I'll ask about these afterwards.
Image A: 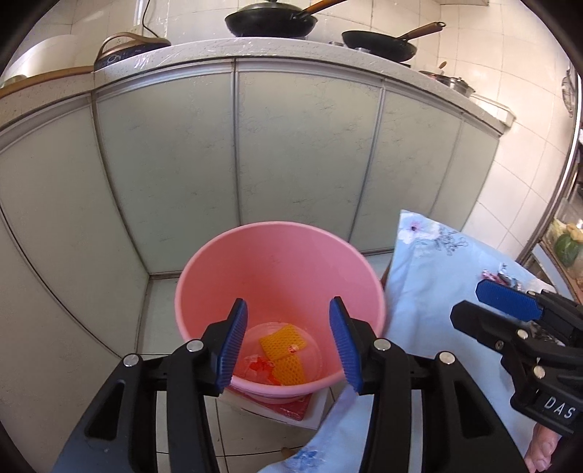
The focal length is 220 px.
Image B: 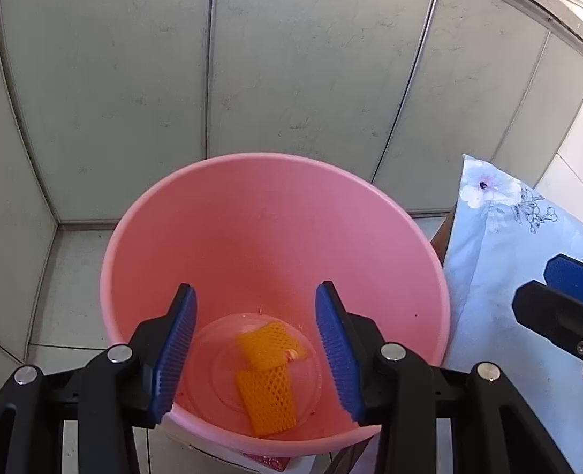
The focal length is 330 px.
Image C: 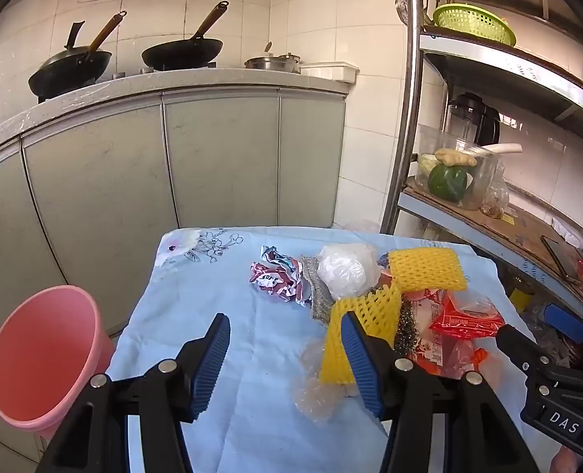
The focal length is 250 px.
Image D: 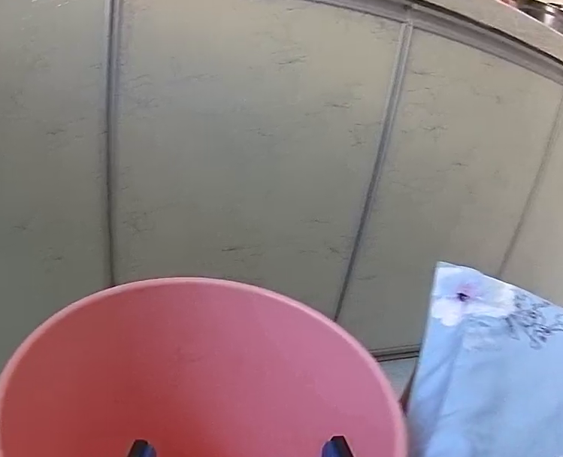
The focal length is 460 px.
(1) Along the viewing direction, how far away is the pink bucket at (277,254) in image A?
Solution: 338 mm.
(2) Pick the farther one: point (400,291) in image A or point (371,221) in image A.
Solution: Point (371,221) in image A.
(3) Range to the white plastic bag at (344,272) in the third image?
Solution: 212 mm.
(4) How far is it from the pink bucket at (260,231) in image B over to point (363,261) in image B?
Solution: 102 mm.
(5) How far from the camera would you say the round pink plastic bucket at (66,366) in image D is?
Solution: 261 mm.
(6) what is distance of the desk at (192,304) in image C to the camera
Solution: 259 mm.
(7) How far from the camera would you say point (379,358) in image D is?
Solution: 956 mm.
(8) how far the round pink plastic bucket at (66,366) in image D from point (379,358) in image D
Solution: 801 mm.
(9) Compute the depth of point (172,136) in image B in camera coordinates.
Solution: 573 mm.
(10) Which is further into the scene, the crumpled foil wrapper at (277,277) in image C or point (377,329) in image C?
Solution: The crumpled foil wrapper at (277,277) in image C.
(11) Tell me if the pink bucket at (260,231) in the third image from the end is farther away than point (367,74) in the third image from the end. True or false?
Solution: False.
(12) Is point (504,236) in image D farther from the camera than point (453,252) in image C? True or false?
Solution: True.
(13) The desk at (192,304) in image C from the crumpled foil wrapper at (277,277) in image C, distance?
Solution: 103 mm.
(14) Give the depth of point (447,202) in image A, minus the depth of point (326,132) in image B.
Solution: 178 mm.
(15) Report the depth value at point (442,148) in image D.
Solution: 737 mm.
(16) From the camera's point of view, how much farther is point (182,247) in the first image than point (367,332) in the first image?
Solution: 603 mm.
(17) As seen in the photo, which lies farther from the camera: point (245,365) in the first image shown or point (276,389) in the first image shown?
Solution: Point (245,365) in the first image shown.
